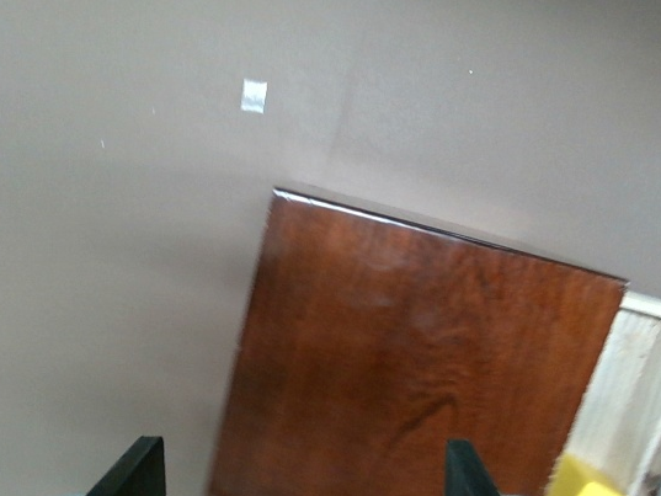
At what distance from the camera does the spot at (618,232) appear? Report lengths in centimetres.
54.2 centimetres.
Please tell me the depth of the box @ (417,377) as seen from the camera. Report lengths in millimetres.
336 millimetres.
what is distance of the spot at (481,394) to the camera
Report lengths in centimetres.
34.0 centimetres.
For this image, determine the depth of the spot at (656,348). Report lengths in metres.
0.435 metres.
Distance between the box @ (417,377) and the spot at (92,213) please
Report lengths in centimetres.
39.1 centimetres.
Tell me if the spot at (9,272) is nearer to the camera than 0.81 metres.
Yes.
